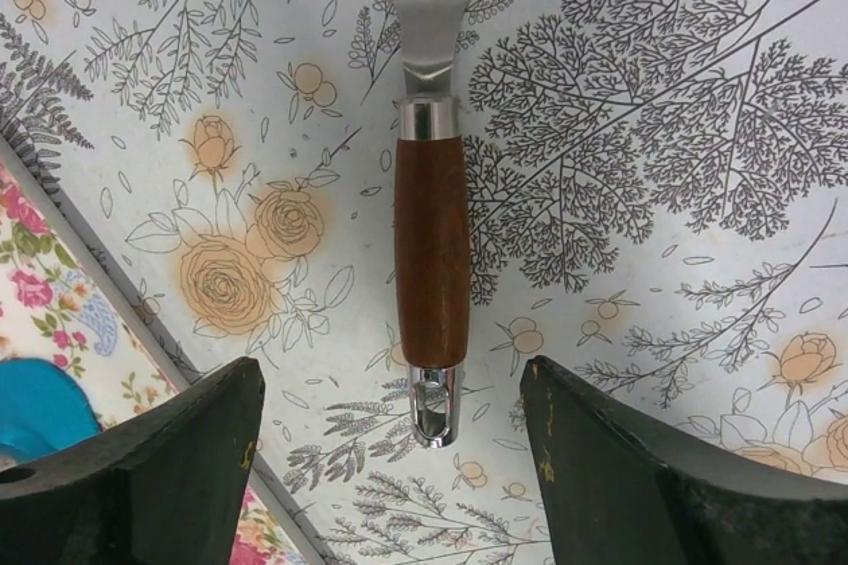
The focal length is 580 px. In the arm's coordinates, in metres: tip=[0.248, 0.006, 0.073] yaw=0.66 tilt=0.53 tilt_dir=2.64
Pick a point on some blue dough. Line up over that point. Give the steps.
Blue dough: at (18, 412)
Where the gripper would land: (425, 300)
Gap right in the image ≈ -0.202 m
Gap up in the image ≈ -0.082 m
Image right, in the arm's axes = (cos(yaw), sin(yaw)) = (cos(0.66), sin(0.66)) = (0.790, 0.613)
Image up, in the arm's axes = (-sin(yaw), cos(yaw)) = (-0.613, 0.790)
Move = gap right · image right + gap up · image up = -0.202 · (0.790, 0.613) + (-0.082) · (-0.613, 0.790) = (-0.109, -0.189) m
New position = tip + move = (0.248, 0.006) + (-0.109, -0.189) = (0.139, -0.183) m
Distance to move = √((-0.109)² + (-0.189)²) = 0.218 m
Already lined up (within 0.02 m)? 0.218 ≥ 0.02, so no
